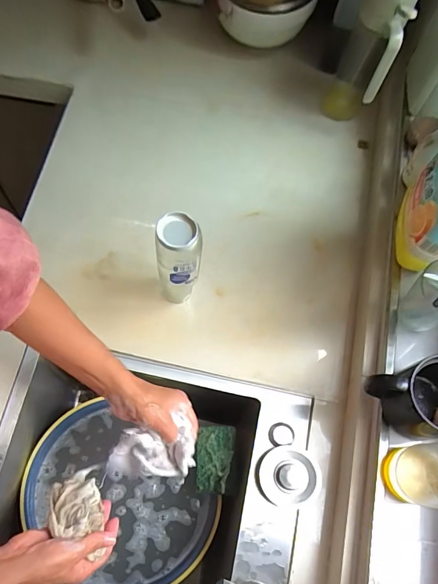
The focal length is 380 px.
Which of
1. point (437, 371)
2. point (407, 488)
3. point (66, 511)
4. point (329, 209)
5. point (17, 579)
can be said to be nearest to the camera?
point (17, 579)

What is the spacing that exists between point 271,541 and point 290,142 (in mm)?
691

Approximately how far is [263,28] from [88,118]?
0.367 metres

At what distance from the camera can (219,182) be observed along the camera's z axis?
715 mm

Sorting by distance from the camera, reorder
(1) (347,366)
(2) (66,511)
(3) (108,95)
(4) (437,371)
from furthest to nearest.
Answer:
(3) (108,95), (1) (347,366), (4) (437,371), (2) (66,511)

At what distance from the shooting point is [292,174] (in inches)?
29.11

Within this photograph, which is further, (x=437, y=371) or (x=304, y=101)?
(x=304, y=101)

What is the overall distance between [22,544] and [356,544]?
0.423m

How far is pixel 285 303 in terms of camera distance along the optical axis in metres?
0.641

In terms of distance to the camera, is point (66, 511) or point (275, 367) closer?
point (66, 511)

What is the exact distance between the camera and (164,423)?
0.432 metres

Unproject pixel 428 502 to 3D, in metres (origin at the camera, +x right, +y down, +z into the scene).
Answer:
(0.247, 0.251, 0.425)

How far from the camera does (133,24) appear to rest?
34.27 inches

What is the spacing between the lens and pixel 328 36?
2.749 feet

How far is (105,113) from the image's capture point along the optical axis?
78.7 cm

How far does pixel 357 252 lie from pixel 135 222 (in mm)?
393

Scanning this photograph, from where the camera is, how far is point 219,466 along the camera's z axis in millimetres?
561

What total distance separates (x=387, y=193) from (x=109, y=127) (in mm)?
522

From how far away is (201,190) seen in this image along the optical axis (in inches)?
27.87

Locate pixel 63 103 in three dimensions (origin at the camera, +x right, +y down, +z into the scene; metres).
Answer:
(-0.323, -0.368, 0.838)

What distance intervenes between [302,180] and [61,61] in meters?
0.536

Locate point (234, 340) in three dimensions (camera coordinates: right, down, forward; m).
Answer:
(0.023, 0.086, 0.611)

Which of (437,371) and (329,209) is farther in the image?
(329,209)
